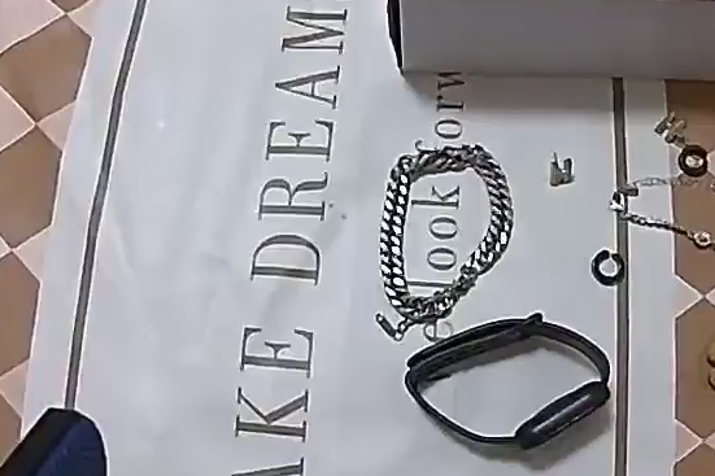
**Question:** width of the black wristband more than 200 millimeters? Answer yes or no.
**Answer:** No.

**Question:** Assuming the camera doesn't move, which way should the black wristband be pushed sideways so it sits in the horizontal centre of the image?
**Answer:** Left.

